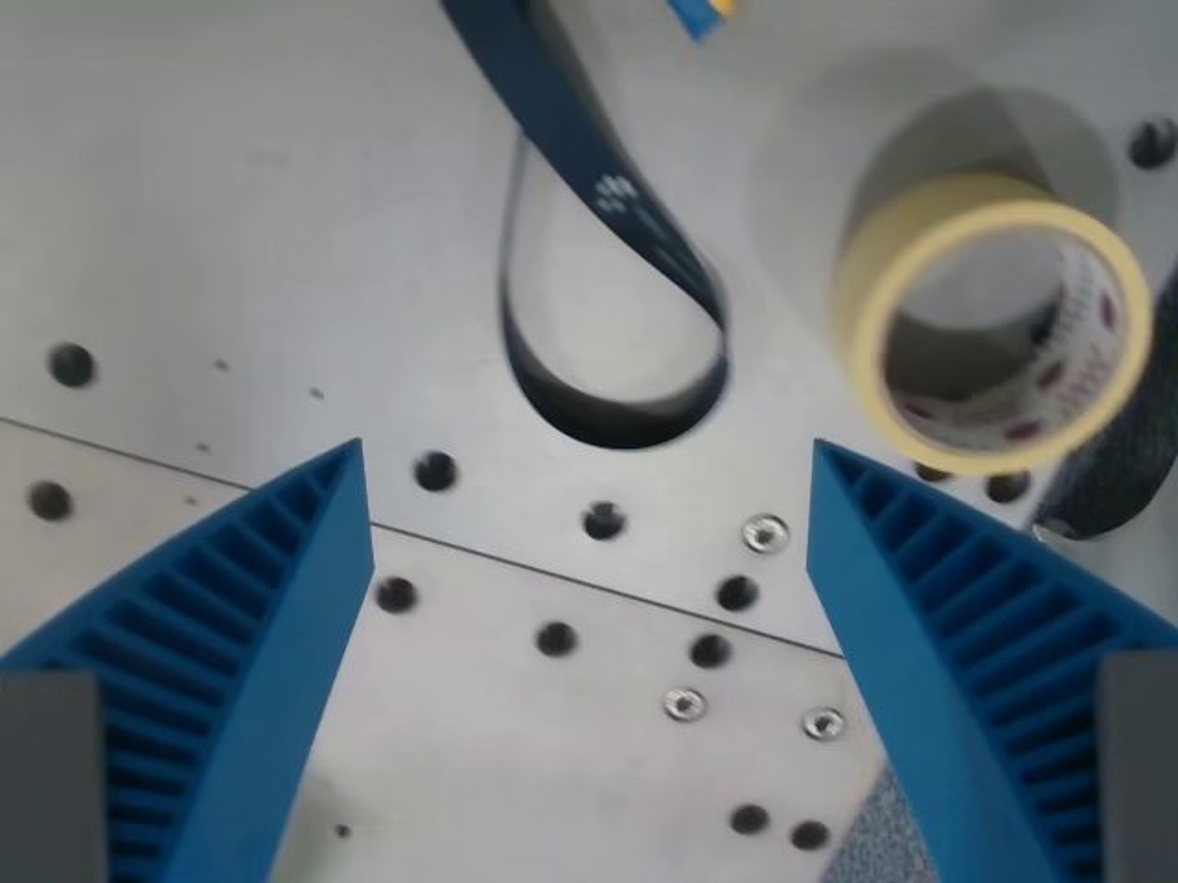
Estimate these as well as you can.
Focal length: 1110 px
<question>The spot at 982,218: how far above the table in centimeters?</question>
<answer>5.1</answer>
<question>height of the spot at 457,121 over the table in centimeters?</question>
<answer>0.0</answer>
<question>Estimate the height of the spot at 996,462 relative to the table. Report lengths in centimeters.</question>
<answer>5.1</answer>
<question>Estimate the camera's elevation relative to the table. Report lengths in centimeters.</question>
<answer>40.3</answer>
